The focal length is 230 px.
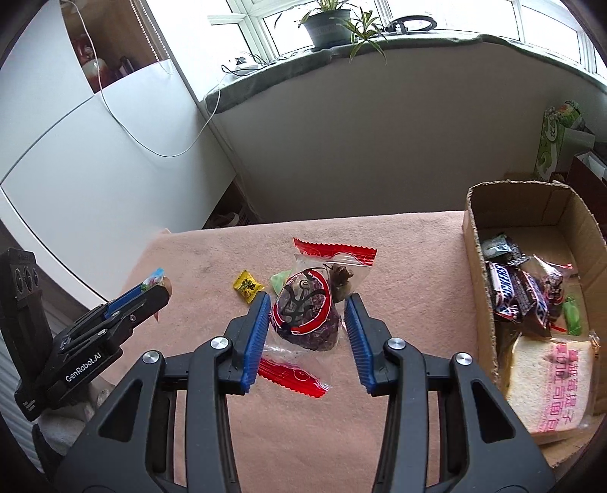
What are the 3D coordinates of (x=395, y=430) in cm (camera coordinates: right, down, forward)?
(2.3, 4.8, 4.1)

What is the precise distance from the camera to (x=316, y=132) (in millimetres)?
639

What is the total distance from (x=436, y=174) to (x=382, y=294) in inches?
23.94

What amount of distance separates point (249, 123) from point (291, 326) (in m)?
0.709

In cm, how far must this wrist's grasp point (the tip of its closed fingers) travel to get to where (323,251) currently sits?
3.2

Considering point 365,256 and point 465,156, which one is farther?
point 465,156

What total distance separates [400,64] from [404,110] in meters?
0.132

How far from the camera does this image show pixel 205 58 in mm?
616

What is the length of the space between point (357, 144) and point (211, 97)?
485 mm

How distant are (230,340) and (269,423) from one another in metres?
0.159

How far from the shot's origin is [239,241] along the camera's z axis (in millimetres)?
348

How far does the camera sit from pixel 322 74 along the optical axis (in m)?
0.497

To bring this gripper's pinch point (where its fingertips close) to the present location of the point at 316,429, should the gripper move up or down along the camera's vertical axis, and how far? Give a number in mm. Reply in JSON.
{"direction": "down", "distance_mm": 126}

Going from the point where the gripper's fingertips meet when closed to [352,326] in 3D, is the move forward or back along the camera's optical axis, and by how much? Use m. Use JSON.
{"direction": "back", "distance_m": 0.031}

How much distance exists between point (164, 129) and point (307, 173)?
0.481 meters

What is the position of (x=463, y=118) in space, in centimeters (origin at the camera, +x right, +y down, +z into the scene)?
(44.6, -33.9, 48.0)

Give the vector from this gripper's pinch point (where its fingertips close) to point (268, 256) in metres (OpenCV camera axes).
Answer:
(-0.049, -0.015, 0.180)

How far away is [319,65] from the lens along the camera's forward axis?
0.480 m

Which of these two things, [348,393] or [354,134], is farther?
[354,134]

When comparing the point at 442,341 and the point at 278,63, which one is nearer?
the point at 442,341

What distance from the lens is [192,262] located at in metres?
0.358

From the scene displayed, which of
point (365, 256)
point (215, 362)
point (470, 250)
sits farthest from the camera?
point (470, 250)

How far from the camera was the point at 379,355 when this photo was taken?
73mm

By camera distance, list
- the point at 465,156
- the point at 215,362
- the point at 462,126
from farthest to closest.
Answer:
the point at 465,156 > the point at 462,126 > the point at 215,362

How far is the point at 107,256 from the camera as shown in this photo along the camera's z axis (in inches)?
15.03

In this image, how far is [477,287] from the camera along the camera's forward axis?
15.7 centimetres

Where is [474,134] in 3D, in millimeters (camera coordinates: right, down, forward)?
(499, -310, 501)
